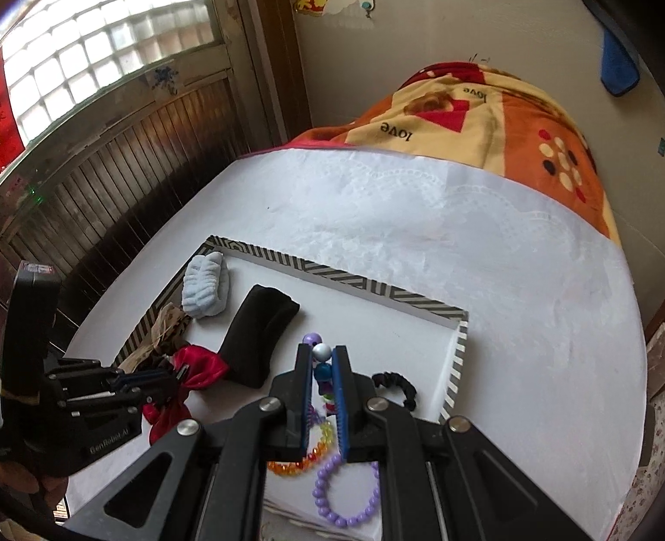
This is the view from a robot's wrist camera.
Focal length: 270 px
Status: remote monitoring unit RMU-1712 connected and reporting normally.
**the orange blanket @ <481, 114> further than 30 centimetres from cam
Answer yes or no.**
yes

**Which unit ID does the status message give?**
The status message gives the unit ID RMU-1712.

**Tell me the distance between the camera and the spot at pixel <290, 147>. Give it in cm.**
approximately 43.5 centimetres

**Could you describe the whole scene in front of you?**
Your gripper is over a white tray with a striped rim, which holds beaded bracelets and fabric hair accessories. The tray rests on a white-covered surface, with a colourful orange and yellow patterned cloth at the far end. A window with many small panes lets in light at the upper left.

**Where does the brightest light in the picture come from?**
The paned window at the upper left.

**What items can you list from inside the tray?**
Hair ties or scrunchies, a black cloth item and beaded bracelets.

**Assess if the spot at pixel <128, 234> is at a larger distance from the camera than the spot at pixel <295, 134>. Answer yes or no.**
no

**Given the spot at pixel <257, 74> and the spot at pixel <376, 157>, return the one farther from the camera.**
the spot at pixel <257, 74>

